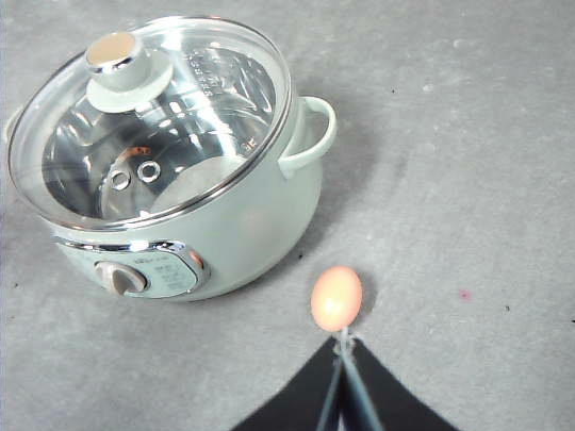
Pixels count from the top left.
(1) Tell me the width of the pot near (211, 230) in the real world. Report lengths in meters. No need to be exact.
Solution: roughly 0.23 meters
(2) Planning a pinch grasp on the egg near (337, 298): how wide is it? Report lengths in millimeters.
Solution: roughly 44 millimeters
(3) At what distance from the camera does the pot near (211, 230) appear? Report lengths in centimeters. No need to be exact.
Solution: roughly 36 centimeters
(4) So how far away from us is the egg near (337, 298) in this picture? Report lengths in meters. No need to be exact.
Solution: roughly 0.39 meters
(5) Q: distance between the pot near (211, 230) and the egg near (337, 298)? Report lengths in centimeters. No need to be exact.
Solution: roughly 11 centimeters
